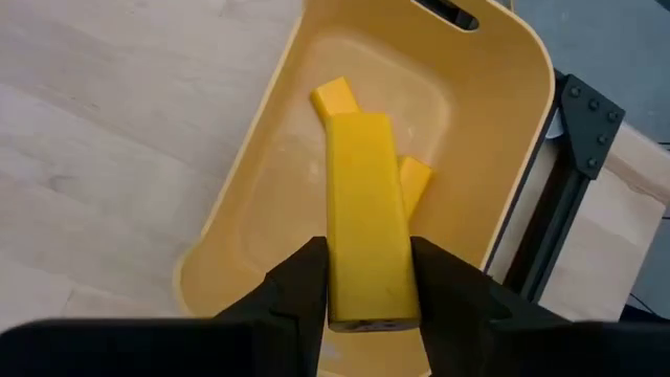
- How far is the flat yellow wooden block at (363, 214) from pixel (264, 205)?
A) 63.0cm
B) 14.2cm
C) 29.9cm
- B
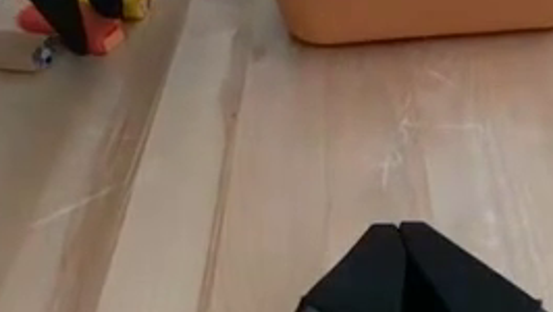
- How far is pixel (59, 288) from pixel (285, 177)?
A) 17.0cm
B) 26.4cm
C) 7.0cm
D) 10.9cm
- D
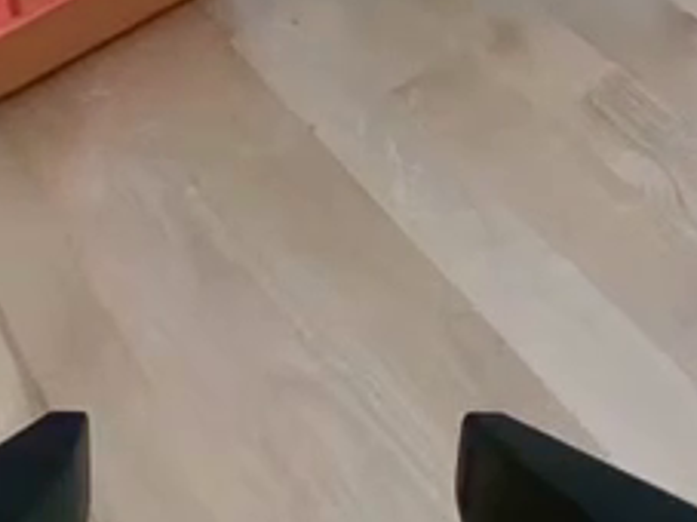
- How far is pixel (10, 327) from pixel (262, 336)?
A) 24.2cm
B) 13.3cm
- B
